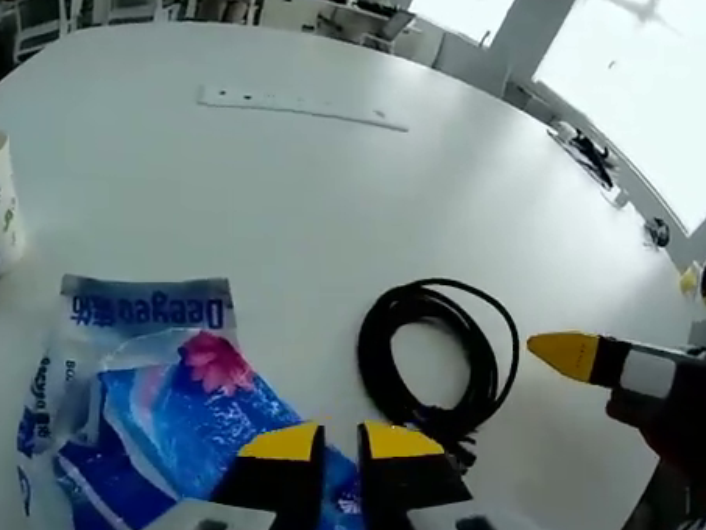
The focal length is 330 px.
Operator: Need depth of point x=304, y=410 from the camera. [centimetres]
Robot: roughly 15.7 centimetres
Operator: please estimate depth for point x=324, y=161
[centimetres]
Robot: roughly 31.5 centimetres
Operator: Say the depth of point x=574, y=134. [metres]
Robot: roughly 1.228 metres
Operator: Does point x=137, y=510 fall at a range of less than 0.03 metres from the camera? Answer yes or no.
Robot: no
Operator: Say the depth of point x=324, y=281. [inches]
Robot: roughly 8.6 inches
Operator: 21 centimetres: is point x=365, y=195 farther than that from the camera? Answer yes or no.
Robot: yes
